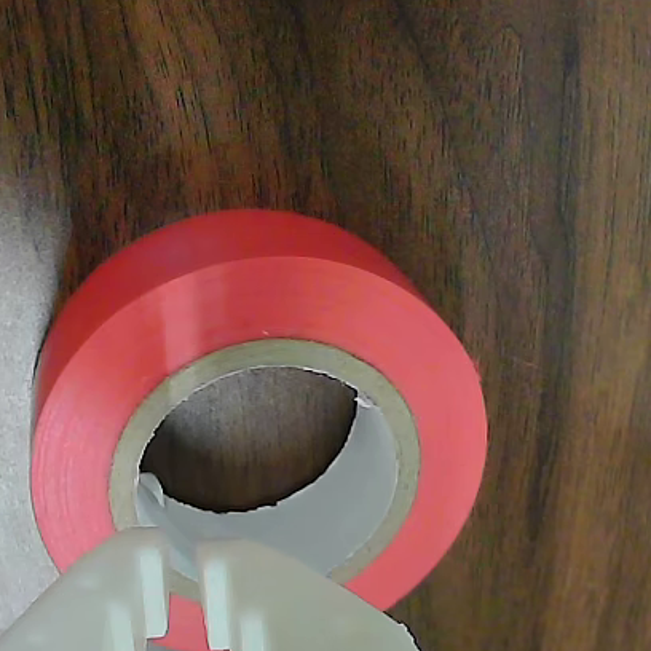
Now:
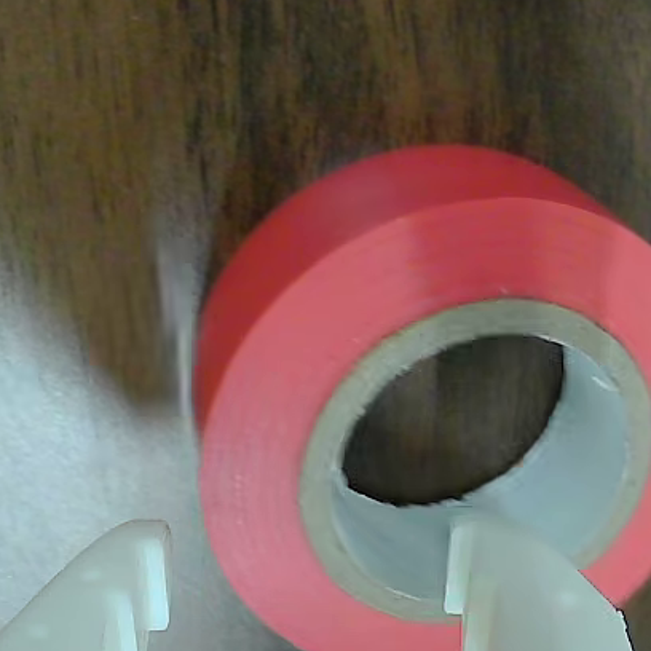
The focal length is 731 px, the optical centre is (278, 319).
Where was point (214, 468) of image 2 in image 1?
moved
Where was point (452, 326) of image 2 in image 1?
moved
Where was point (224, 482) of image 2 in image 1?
moved
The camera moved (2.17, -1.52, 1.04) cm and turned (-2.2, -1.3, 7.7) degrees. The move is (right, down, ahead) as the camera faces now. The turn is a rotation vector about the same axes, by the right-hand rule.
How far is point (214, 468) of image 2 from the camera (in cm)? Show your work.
Match in image 1: it moved, so can't triangulate
Depth by eye: about 11.5 cm
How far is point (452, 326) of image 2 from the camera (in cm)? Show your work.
Match in image 1: it moved, so can't triangulate
Depth by eye: about 11.1 cm
